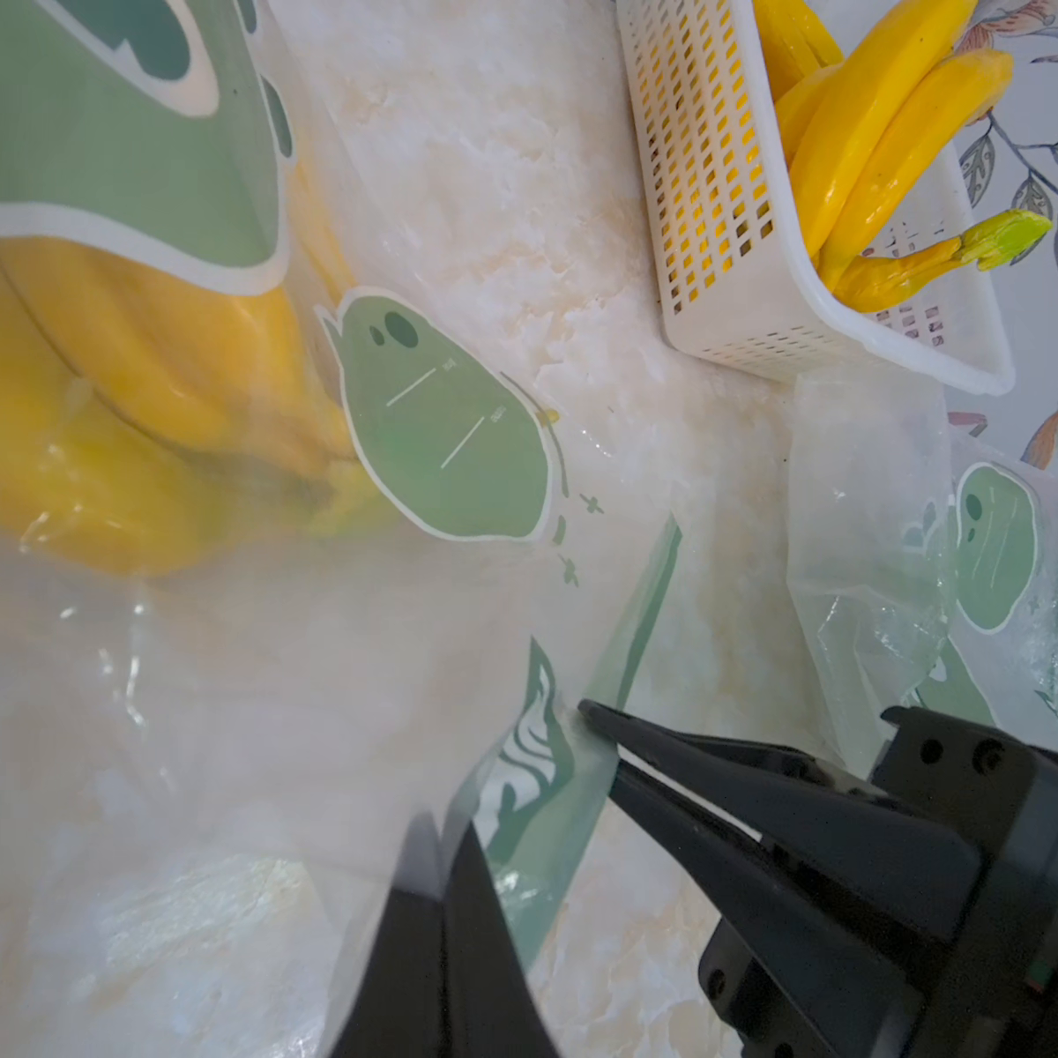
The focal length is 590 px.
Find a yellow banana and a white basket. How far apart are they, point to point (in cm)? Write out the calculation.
Yellow banana: at (912, 38), depth ≈ 30.7 cm
White basket: at (754, 314), depth ≈ 31.7 cm
Offset across the image ≈ 15.3 cm
Depth offset = 31.7 − 30.7 = 1.0 cm
Distance = √(offset across the image² + depth offset²) = √(15.3² + 1.0²) = 15.3 cm
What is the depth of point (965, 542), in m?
0.39
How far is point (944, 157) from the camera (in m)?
0.42
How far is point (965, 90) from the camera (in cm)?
32.5
